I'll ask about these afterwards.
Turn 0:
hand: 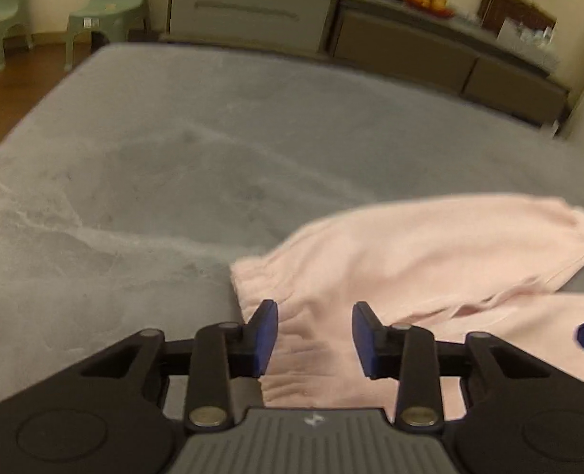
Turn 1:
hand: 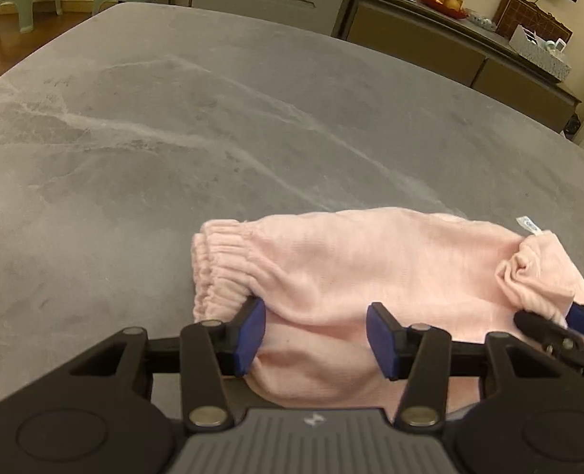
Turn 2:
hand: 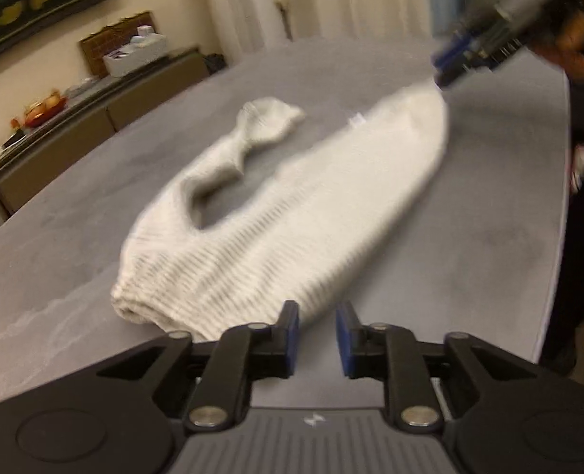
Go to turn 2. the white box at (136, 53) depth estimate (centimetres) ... 128.5
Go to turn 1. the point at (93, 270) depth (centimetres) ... 16.5
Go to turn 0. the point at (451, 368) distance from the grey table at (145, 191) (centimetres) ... 22.1
